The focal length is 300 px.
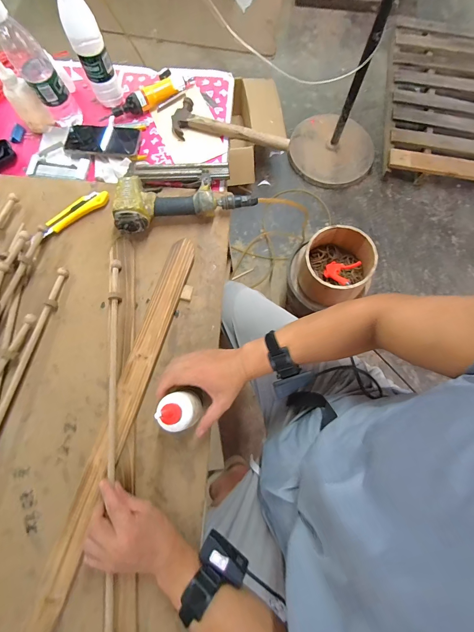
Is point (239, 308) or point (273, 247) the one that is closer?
point (239, 308)

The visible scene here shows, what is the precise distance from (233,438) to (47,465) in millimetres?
669

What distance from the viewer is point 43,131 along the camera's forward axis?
65.2 centimetres

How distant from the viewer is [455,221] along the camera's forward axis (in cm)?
122.4

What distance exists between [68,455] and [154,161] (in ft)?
1.982

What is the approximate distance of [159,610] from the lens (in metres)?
0.470

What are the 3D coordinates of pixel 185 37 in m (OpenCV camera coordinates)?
(-0.257, -1.410, 1.454)

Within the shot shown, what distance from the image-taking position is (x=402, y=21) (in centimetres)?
127.9

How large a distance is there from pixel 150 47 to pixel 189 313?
1641 mm

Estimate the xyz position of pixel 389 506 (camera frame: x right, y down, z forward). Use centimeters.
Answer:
(12.9, 16.0, 25.0)

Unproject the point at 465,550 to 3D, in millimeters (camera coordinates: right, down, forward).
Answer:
(145, 149, 188)

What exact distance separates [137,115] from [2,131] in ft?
1.042

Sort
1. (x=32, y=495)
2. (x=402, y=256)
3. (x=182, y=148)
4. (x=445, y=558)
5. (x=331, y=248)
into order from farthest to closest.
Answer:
(x=402, y=256), (x=331, y=248), (x=182, y=148), (x=32, y=495), (x=445, y=558)

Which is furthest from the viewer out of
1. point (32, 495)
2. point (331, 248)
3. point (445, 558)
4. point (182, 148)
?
point (331, 248)

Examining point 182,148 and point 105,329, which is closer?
point 105,329

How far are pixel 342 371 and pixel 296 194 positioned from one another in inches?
39.12

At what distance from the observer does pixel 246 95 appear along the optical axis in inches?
45.63

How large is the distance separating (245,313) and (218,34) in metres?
1.625

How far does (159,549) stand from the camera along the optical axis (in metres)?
0.436

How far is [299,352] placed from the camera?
1.504 ft

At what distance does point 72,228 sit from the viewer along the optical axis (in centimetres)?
61.0

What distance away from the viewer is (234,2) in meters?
1.274

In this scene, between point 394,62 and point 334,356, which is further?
point 394,62
